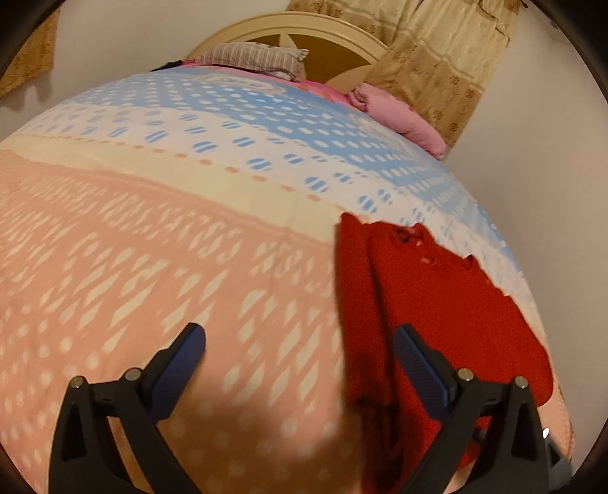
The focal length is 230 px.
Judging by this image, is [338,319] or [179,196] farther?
[179,196]

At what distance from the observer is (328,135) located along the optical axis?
0.455 metres

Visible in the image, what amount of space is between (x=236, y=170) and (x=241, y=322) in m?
0.175

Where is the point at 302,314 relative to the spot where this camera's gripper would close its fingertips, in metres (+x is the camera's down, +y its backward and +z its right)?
(0.004, -0.028, 0.004)

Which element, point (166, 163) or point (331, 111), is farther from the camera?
point (331, 111)

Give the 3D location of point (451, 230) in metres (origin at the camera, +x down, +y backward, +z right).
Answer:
(-0.055, -0.376, 0.299)

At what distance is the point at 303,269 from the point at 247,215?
0.231ft

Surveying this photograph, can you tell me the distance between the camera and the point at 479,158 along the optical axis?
1.393 metres

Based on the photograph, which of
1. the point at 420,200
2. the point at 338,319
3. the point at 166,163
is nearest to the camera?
the point at 338,319

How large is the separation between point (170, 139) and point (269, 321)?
0.263 meters

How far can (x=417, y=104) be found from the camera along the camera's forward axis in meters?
1.196

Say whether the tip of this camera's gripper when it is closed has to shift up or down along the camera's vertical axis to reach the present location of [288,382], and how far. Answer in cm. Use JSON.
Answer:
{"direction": "down", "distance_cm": 3.8}

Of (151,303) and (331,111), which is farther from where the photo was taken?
(331,111)

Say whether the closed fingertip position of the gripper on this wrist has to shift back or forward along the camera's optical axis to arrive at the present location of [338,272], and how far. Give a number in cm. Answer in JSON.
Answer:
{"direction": "forward", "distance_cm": 6.2}

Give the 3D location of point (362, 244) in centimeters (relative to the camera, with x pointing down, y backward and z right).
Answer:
(-1.3, -20.5, 6.0)

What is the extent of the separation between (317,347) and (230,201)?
5.81 inches

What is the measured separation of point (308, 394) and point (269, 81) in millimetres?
1148

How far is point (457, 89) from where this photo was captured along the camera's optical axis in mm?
1033

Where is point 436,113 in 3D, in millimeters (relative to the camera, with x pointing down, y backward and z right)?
(-1047, -1212, 1011)

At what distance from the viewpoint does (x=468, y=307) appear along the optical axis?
0.221 metres

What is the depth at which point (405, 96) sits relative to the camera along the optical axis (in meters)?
1.173

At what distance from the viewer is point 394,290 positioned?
0.172 m

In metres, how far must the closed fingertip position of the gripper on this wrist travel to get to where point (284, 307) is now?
0.028

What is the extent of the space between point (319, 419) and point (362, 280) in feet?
0.351

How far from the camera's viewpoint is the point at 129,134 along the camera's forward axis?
0.737ft

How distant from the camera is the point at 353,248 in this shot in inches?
7.89

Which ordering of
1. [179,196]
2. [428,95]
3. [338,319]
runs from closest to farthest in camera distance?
1. [338,319]
2. [179,196]
3. [428,95]
